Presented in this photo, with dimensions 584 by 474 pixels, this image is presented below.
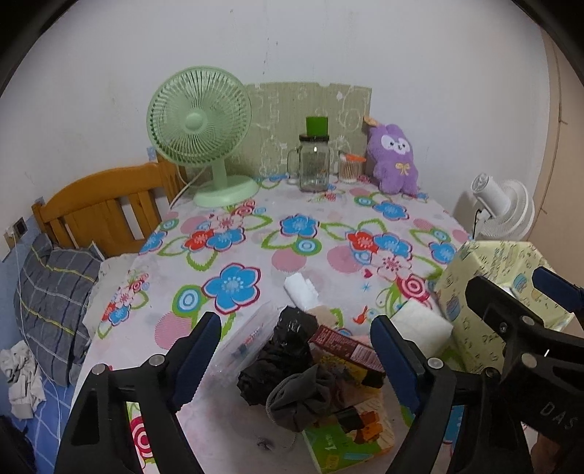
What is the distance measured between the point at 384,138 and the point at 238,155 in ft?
1.360

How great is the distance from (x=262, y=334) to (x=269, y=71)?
0.612m

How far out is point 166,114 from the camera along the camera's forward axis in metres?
0.312

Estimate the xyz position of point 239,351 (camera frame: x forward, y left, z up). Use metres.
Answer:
(0.205, 0.055, -0.096)

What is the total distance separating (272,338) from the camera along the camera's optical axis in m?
0.216

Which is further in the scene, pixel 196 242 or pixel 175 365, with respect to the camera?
pixel 196 242

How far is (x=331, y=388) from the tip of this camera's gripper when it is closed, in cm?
7.3

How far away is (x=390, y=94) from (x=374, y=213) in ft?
1.310

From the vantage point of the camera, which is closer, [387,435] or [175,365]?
[175,365]

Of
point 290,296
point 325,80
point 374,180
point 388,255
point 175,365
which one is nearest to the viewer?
point 175,365

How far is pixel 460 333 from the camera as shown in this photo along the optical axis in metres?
0.200

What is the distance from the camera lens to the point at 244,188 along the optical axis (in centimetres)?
52.2

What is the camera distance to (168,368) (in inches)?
2.58

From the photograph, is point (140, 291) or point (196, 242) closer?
point (140, 291)

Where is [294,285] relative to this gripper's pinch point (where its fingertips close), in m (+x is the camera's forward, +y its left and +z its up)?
(0.152, 0.000, -0.004)

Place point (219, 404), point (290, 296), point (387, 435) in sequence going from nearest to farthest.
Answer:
point (387, 435), point (219, 404), point (290, 296)

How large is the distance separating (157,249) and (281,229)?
0.798 ft

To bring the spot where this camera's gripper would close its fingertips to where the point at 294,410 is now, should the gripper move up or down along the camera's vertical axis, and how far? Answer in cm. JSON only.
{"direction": "down", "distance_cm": 7.7}

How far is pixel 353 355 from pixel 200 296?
217 millimetres

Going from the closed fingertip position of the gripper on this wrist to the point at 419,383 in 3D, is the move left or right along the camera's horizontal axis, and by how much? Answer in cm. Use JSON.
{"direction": "right", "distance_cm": 4.4}

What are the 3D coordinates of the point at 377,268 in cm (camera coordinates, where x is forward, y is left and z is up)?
(32.2, -12.5, -2.1)

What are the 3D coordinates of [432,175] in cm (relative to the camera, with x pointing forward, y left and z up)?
(65.6, -49.2, 28.2)

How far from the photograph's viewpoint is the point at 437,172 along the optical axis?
646mm

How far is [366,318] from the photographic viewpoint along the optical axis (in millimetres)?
256

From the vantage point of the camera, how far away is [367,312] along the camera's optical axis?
0.863ft

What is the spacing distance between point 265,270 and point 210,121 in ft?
0.951

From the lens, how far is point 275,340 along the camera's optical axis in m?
0.208
